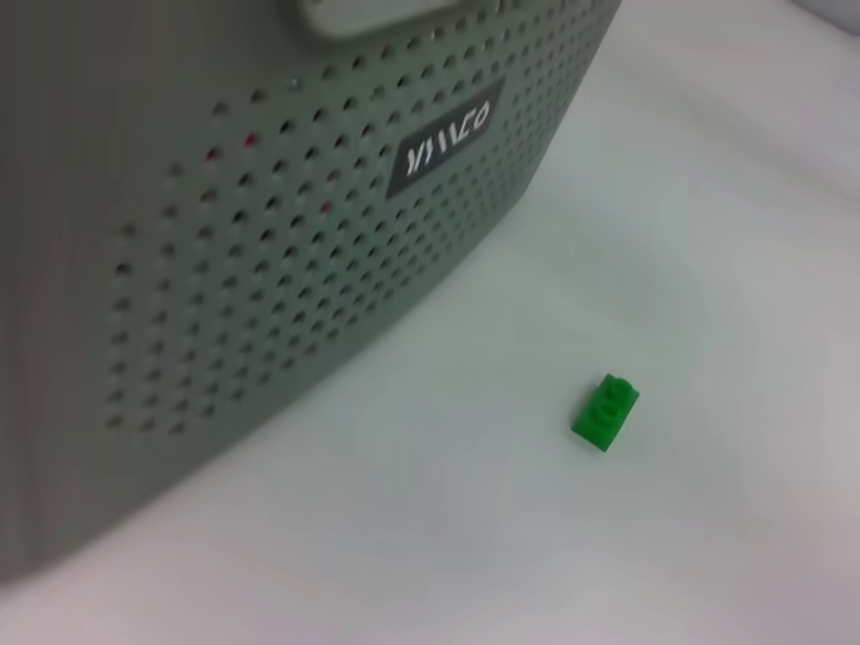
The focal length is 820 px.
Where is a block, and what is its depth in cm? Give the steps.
Location: (606, 410)
Opposite edges: (588, 399), (624, 422)
Size in the image = sqrt((624 - 588)^2 + (422 - 399)^2) = 43 px
True size: about 1.6 cm
Depth = focal length * true size / size in the image = 820 * 1.6 / 43 = 30.5 cm
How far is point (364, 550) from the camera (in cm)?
25.9
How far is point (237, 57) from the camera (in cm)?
14.7
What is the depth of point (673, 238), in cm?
42.8
